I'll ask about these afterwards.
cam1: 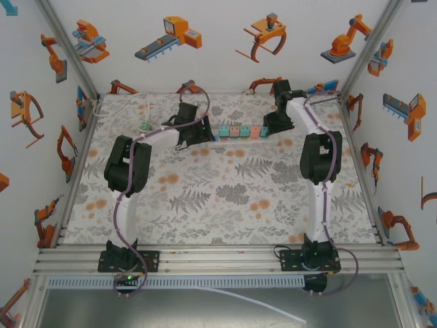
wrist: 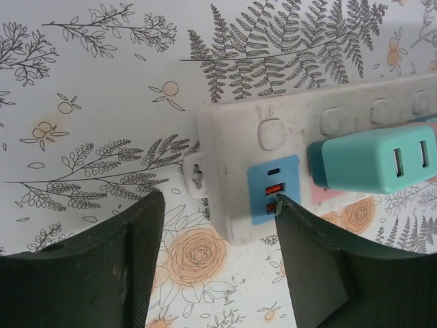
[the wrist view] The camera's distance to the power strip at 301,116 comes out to 146 millimetres.
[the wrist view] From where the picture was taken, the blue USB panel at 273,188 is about 148 millimetres away.
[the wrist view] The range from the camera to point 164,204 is 154 millimetres.
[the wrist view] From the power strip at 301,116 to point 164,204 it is 91 millimetres.
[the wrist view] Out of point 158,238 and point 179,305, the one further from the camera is point 179,305.
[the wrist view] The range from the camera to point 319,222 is 99 millimetres.
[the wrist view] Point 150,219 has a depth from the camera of 122 millimetres.
